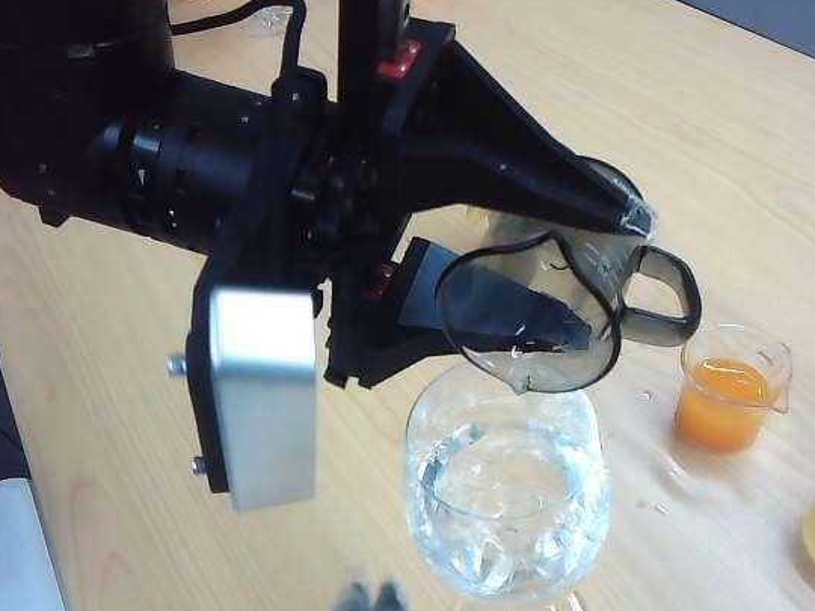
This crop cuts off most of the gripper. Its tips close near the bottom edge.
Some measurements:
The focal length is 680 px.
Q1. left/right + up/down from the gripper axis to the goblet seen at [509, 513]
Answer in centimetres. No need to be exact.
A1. Right by 3 cm / down by 10 cm.

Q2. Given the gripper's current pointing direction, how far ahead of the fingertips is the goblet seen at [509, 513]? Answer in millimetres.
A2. 110 mm.

